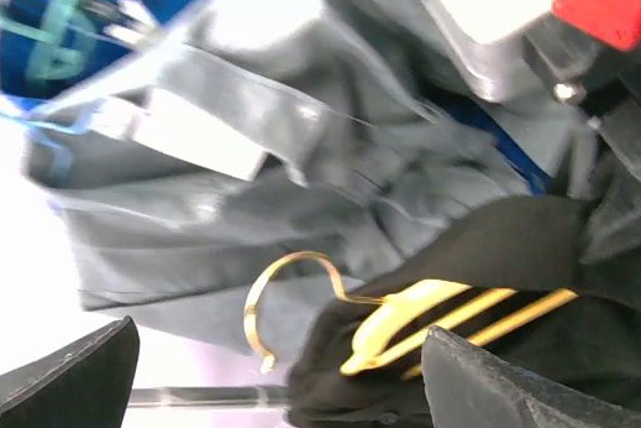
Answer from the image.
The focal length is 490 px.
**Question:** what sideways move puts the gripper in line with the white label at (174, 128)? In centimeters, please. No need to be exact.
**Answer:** Left: 8 cm

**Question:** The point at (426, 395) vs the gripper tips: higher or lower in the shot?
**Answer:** Lower

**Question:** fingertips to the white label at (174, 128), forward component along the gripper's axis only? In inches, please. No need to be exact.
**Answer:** 9 in

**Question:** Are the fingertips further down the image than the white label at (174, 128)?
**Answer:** Yes

